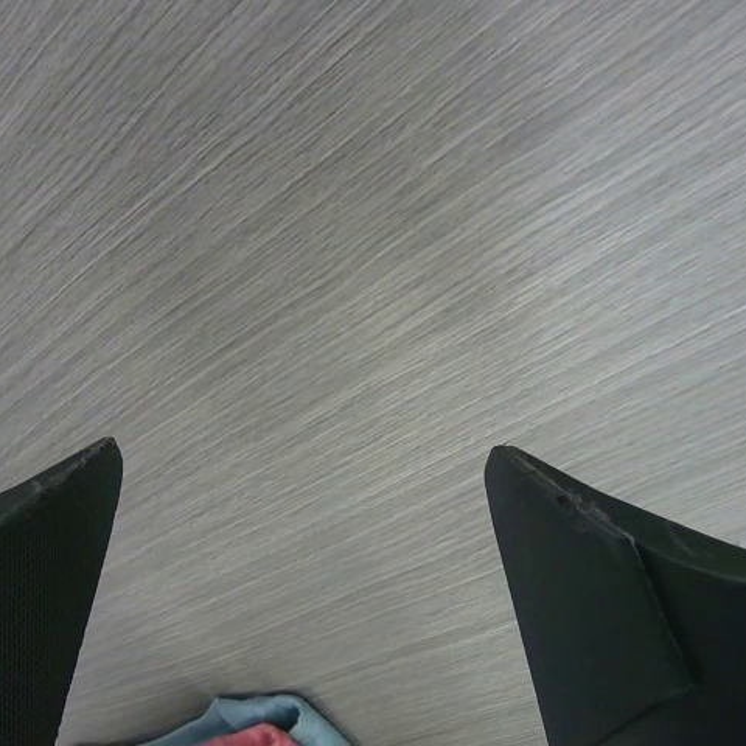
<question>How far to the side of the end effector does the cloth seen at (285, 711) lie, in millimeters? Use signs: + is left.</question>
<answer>+20</answer>
